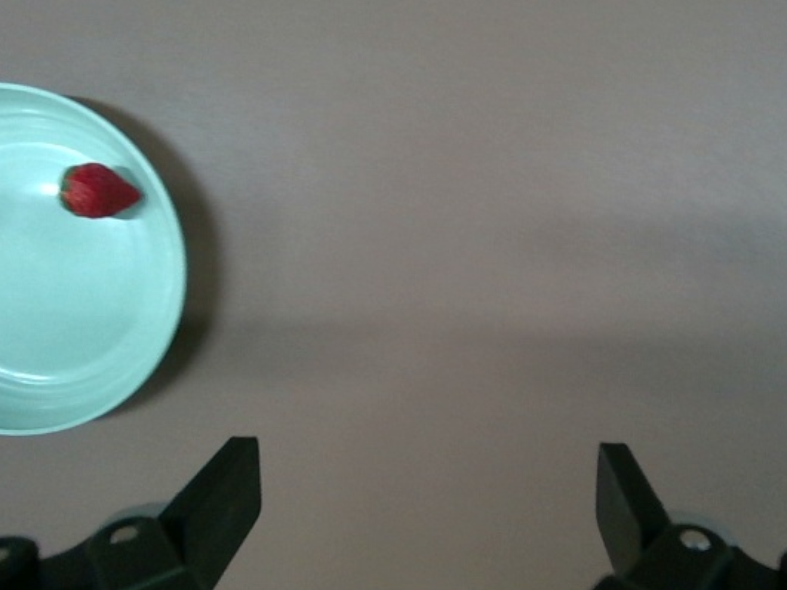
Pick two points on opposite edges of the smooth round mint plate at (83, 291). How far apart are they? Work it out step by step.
Real size ≈ 17.8 cm
Opposite edges: (86, 108), (86, 420)
Apparent size = 420 - 108 = 312 px
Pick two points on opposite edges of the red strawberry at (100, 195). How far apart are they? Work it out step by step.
Real size ≈ 3.0 cm
Opposite edges: (100, 163), (100, 217)
Apparent size = 217 - 163 = 54 px
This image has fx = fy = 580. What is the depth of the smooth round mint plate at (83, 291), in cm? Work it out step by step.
Depth = focal length * real size / apparent size = 580 * 17.8 / 312 = 33.1 cm
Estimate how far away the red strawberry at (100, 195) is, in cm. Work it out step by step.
Depth = focal length * real size / apparent size = 580 * 3.0 / 54 = 32.2 cm
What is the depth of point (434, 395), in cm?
35.8
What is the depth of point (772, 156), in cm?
34.7
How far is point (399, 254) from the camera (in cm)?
34.8
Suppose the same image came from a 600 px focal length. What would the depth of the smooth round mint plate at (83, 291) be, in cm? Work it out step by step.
Depth = focal length * real size / apparent size = 600 * 17.8 / 312 = 34.2 cm
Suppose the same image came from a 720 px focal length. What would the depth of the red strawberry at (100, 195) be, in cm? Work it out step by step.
Depth = focal length * real size / apparent size = 720 * 3.0 / 54 = 40.0 cm
